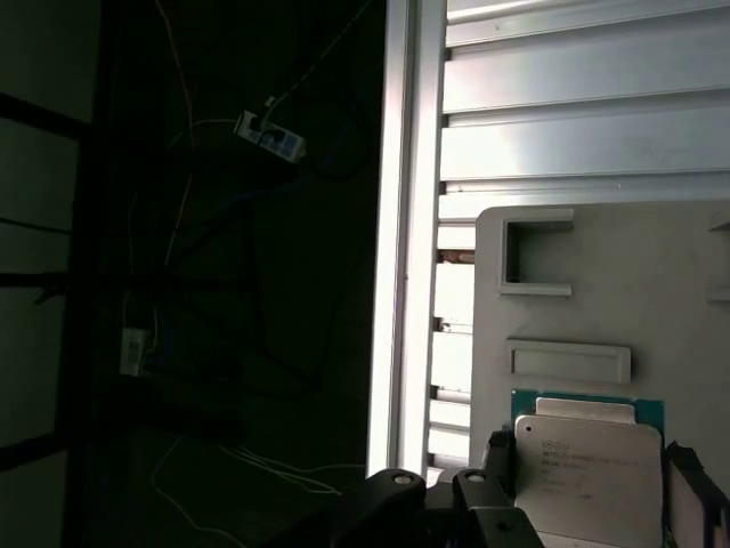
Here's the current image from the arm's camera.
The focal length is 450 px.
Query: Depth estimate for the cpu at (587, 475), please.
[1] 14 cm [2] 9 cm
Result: [1] 14 cm
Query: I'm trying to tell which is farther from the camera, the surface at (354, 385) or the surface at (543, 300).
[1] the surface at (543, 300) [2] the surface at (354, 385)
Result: [2] the surface at (354, 385)
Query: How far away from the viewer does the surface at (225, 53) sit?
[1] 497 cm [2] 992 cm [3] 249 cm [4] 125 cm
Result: [4] 125 cm
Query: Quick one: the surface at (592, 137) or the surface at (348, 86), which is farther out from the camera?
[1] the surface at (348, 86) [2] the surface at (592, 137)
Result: [1] the surface at (348, 86)
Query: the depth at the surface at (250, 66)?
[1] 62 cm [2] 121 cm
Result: [2] 121 cm
